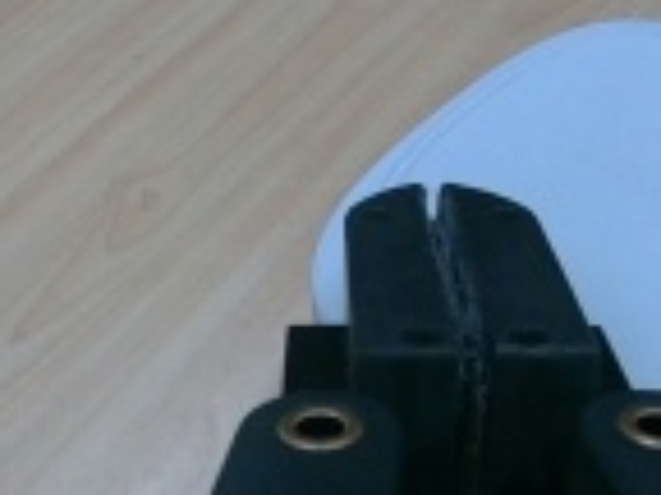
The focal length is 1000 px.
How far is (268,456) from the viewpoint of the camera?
0.239 feet

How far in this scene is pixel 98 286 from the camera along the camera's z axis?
11.13 inches

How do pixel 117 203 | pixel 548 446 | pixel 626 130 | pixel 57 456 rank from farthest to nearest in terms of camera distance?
pixel 117 203
pixel 57 456
pixel 626 130
pixel 548 446

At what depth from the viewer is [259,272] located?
0.930 feet

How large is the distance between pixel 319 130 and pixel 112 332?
0.100 meters

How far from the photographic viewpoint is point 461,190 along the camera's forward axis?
121mm

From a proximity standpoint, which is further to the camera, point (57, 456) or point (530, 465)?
point (57, 456)

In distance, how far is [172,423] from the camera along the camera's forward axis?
0.813 ft

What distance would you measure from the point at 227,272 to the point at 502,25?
0.149 metres

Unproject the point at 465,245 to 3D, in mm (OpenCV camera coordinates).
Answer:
(14, 0, 102)

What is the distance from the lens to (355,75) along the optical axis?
348 mm

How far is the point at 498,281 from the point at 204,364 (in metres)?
0.176

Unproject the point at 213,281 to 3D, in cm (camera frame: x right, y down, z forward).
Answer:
(-3.3, 1.0, 28.2)

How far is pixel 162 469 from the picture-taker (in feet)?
0.783

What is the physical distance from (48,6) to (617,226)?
1.032 feet

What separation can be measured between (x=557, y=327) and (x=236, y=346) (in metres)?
0.185

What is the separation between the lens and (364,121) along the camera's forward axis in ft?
1.082

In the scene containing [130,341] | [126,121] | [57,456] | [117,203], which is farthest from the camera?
[126,121]

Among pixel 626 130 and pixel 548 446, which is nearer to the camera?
pixel 548 446

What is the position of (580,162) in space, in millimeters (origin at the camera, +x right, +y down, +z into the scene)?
(33, -11, 132)

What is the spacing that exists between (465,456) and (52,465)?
6.98 inches

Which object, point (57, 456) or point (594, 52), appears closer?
point (594, 52)

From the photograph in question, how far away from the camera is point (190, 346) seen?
0.871ft
